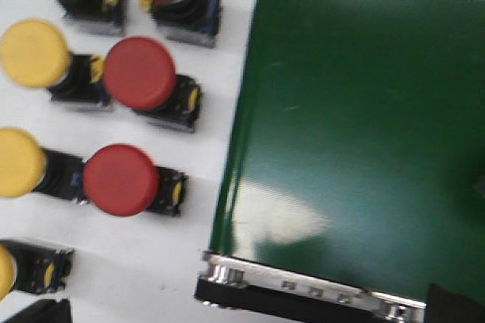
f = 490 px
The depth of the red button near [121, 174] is 24.5 cm.
